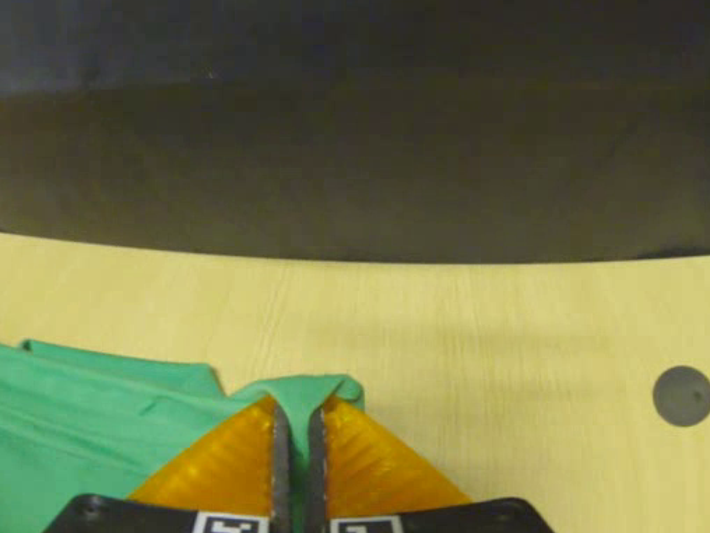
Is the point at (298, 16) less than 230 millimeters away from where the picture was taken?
yes
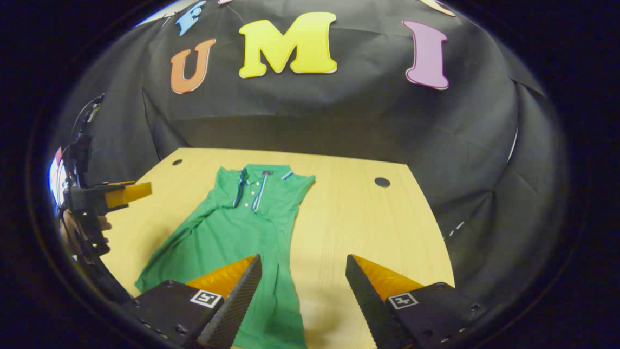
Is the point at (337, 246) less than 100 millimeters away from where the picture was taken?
no
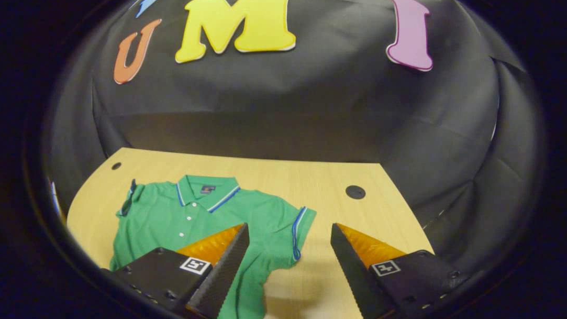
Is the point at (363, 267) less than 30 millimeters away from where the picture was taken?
no
